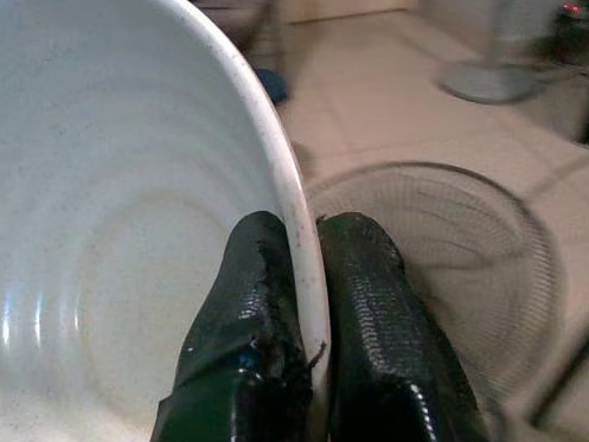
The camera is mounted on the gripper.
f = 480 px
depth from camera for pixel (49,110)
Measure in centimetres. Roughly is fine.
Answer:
13 centimetres
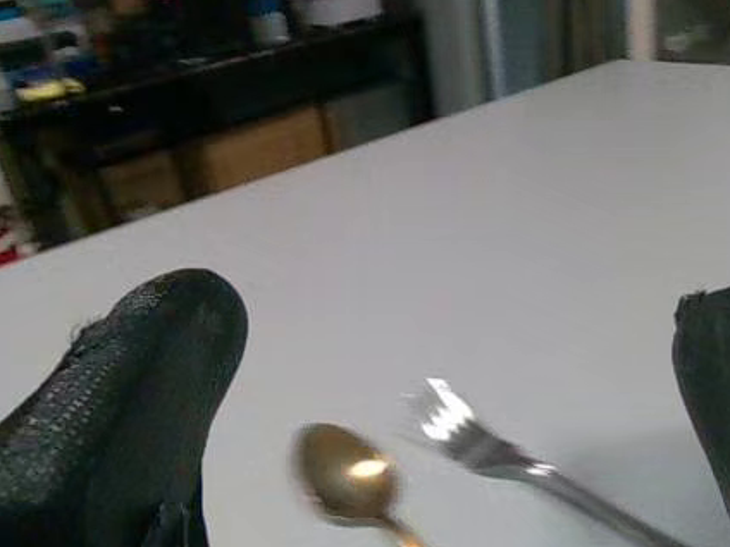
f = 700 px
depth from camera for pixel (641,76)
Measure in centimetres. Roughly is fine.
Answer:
91 centimetres
